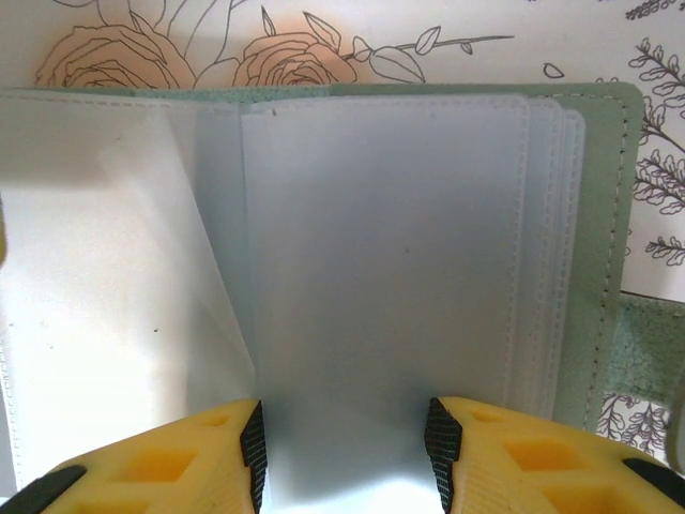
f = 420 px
Operator: Give the depth of the spot at (173, 393) relative to the camera. (in inches) A rough figure will do. Answer in JSON.
Robot: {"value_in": 4}
Operator: Can you tell me which is farther away, the spot at (483, 499) or the spot at (262, 278)? Answer in JSON.
Robot: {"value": "spot at (262, 278)"}
Operator: What is the distance between the camera and the spot at (634, 237)? (in inches) A rough figure will do. Answer in JSON.
Robot: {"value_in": 3}
Operator: Quick one: depth of the spot at (557, 54)? (in inches) A rough figure will do. Answer in JSON.
Robot: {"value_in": 3}
Operator: What's the range from the camera to the spot at (118, 429)? (in inches) A rough figure will do. Answer in JSON.
Robot: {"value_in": 4}
